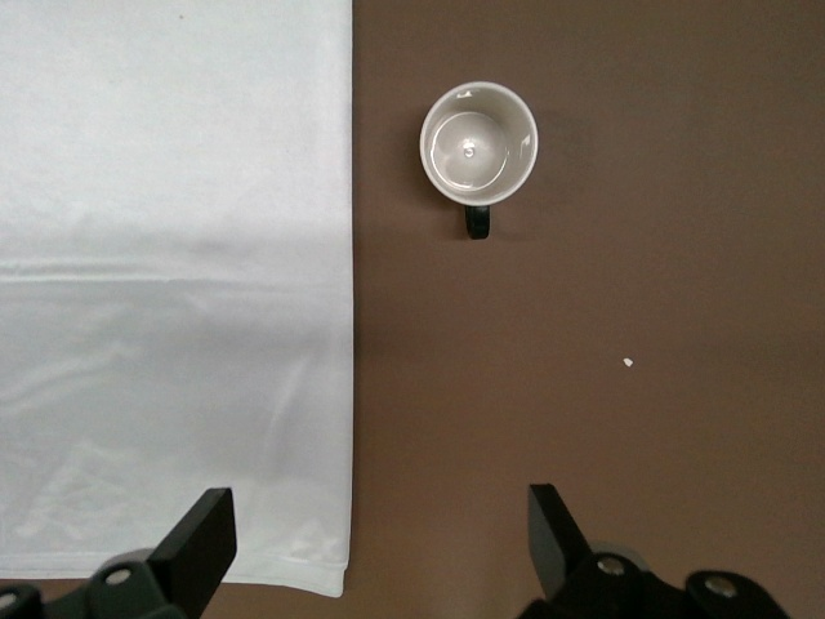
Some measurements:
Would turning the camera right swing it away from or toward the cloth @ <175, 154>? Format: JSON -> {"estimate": "away from"}
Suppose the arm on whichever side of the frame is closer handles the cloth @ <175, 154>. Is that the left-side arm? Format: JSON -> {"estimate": "yes"}
